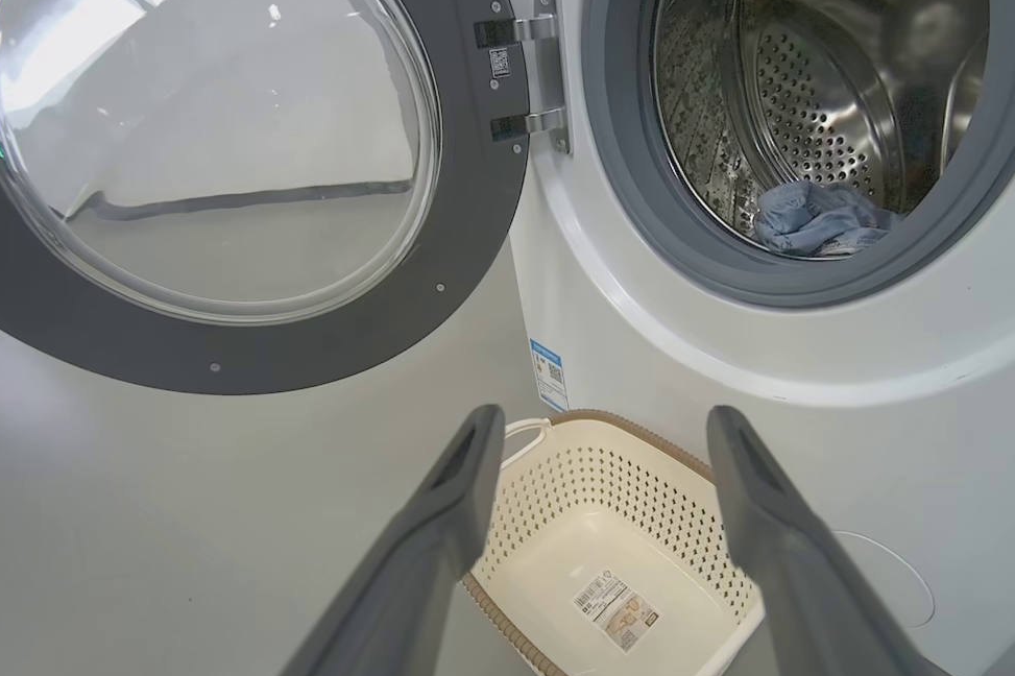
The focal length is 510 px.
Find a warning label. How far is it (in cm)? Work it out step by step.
Position in the image: (614, 607)
Edges: (589, 584), (644, 634)
Size in the image = √((644 − 589)² + (634 − 584)²) = 74 px
Real size ≈ 6.9 cm
Depth = focal length × real size ÷ size in the image = 510 × 6.9 ÷ 74 = 47.6 cm
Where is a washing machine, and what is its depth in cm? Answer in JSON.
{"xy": [248, 148], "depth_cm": 33.4}
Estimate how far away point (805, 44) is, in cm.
56.8
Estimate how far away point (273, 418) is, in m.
0.764
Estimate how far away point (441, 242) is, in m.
0.448
